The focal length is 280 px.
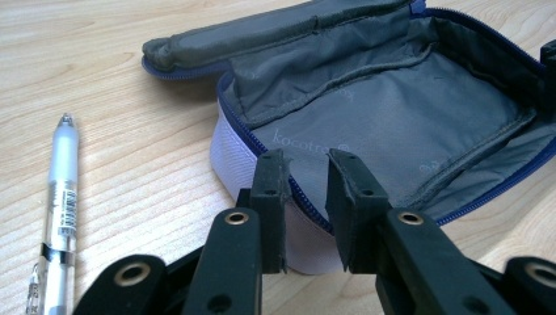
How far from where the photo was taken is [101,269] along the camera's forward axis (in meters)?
0.119

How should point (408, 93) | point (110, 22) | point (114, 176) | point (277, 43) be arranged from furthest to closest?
point (110, 22) > point (408, 93) > point (277, 43) > point (114, 176)

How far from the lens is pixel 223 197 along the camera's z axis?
0.145 meters

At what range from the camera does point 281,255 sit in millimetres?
77

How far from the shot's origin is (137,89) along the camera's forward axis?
194 mm

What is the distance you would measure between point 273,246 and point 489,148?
0.162m

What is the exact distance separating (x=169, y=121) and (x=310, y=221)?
0.124 m

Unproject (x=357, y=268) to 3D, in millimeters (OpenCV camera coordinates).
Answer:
(22, 30, 77)

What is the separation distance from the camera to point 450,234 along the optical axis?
138mm

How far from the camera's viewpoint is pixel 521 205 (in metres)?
0.154

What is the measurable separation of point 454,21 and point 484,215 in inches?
5.86

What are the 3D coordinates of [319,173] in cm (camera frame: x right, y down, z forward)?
(2.3, 0.9, 15.1)

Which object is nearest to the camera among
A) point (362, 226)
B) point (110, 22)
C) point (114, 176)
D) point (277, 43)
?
point (362, 226)

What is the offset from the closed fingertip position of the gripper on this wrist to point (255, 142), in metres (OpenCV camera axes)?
(-0.018, -0.012, -0.011)

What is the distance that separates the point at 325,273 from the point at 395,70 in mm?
161

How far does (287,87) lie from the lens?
0.602 feet

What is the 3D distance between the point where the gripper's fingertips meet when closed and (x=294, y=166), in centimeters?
4.1

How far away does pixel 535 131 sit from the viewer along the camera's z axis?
6.66 inches

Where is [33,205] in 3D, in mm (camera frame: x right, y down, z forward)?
(-117, 23, 136)

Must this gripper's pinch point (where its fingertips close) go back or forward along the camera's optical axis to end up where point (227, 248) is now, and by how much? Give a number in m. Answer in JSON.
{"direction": "back", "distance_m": 0.054}

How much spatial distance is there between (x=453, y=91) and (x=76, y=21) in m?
0.312

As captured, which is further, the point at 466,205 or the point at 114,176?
the point at 114,176

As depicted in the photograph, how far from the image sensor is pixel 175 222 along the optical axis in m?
0.135

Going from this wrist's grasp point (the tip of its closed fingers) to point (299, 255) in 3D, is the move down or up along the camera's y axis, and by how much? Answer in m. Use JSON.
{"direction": "down", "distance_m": 0.029}

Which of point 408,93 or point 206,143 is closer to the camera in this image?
point 206,143

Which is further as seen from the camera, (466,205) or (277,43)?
(277,43)

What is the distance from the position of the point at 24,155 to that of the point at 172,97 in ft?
0.284
